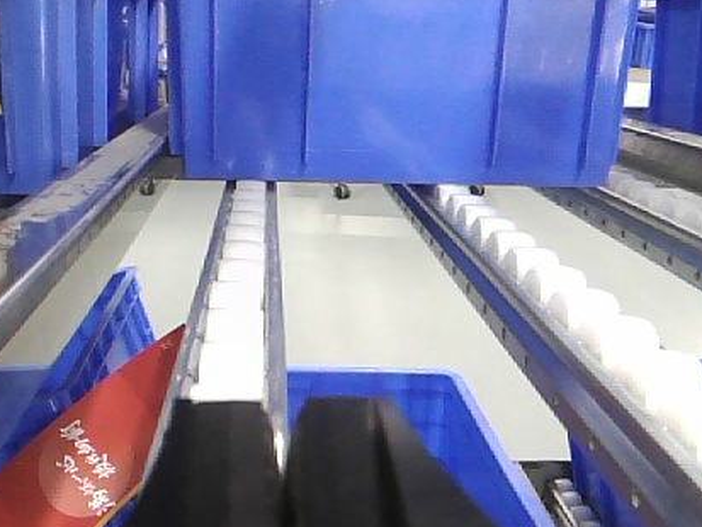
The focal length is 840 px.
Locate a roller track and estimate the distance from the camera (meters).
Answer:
(238, 308), 0.350 meters

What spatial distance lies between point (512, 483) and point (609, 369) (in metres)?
0.616

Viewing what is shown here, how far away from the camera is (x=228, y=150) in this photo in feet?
1.997

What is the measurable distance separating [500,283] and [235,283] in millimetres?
136

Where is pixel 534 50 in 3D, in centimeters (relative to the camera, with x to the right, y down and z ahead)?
(12.8, -15.1, 60.5)

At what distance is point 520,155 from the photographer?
630mm

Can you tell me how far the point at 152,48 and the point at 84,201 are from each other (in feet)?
1.661

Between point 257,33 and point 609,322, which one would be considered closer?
point 609,322

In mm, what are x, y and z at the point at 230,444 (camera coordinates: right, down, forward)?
(-14, 21, 98)

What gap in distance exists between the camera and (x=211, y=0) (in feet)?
1.875

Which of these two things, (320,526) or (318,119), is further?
(318,119)

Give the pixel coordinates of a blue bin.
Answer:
(463, 434)

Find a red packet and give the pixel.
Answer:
(60, 487)

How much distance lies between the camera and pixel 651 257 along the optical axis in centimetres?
58.4

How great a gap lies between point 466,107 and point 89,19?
278 millimetres

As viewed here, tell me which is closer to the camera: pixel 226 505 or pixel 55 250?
pixel 226 505

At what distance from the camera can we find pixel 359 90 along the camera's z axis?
23.70 inches

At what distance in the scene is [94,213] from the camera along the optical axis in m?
0.391

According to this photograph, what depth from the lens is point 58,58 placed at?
499mm

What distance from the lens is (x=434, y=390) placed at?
1.089m
